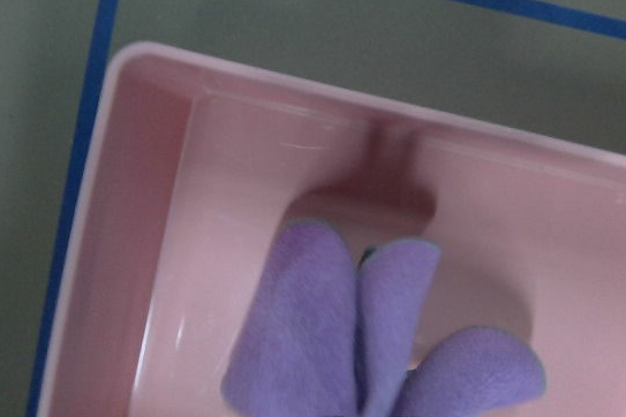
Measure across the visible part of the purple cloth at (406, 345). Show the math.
Actual span ≈ 13.6 cm
Edge pixels: (246, 320), (542, 367)
Span in pixels = √((542 − 246)² + (367 − 320)²) = 300 px
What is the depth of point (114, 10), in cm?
29.5
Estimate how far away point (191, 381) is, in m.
0.303
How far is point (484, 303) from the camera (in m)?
0.305
